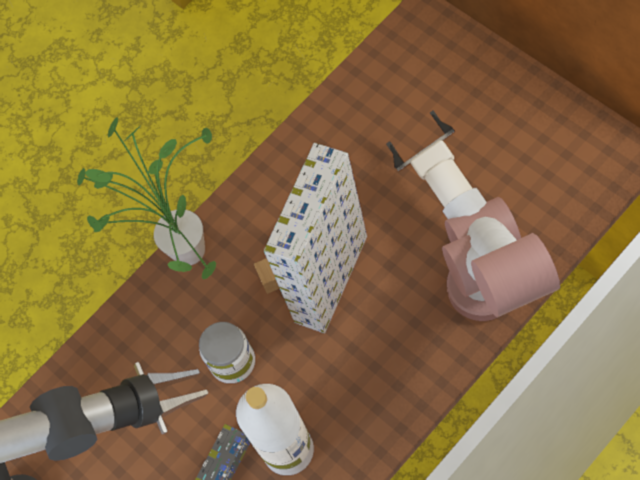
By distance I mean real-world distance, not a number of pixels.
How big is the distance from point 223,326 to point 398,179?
0.45 m

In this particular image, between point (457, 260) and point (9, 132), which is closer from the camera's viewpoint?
point (457, 260)

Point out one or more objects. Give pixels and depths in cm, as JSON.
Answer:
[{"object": "bottle", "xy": [275, 429], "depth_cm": 182.9}]

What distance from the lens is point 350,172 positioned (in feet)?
6.46

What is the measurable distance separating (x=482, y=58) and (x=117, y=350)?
88.5cm

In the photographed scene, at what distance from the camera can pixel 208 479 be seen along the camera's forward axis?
202.3 cm

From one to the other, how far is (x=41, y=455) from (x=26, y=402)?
0.342 feet

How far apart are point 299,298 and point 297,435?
0.24m

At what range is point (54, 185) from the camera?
10.621 ft

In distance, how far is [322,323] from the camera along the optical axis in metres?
2.11

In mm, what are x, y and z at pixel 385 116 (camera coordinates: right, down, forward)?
(125, -235, 2308)

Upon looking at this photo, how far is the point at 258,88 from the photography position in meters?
3.28

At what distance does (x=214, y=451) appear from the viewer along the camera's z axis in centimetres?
204.1

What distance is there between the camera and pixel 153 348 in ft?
7.13

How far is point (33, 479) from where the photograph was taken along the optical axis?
2.07 metres

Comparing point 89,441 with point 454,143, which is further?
point 454,143

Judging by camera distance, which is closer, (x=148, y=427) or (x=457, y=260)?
(x=457, y=260)

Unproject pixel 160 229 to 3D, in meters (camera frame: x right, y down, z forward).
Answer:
(-0.287, -0.019, 2.180)
